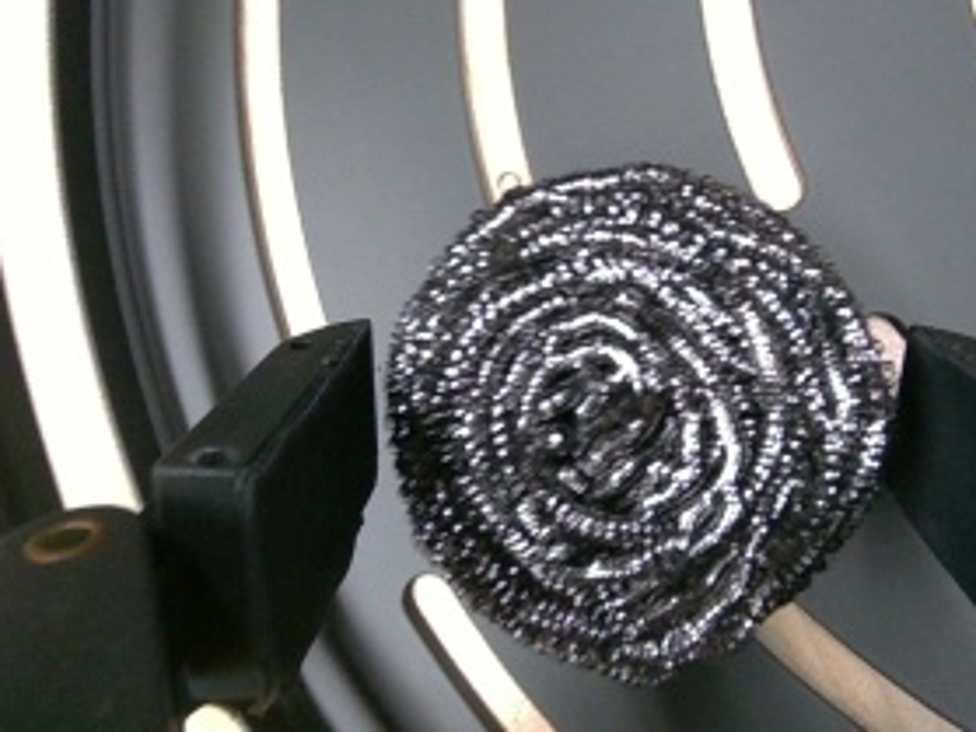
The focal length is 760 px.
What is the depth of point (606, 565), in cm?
7.1
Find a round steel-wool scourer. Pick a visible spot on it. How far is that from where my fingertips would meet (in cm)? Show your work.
Where the fingertips would meet: pixel (618, 355), depth ≈ 11.2 cm
Round steel-wool scourer: pixel (631, 418), depth ≈ 7.0 cm
Forward = object depth - fingertip depth = 7.0 - 11.2 = -4.2 cm
Right of the fingertips ≈ -0.2 cm
Down from the fingertips ≈ 0.3 cm
Total distance = √(forward² + right² + down²) = √((-4.2)² + (-0.2)² + 0.3²) = 4.2 cm
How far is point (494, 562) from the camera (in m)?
0.074
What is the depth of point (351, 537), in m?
0.087
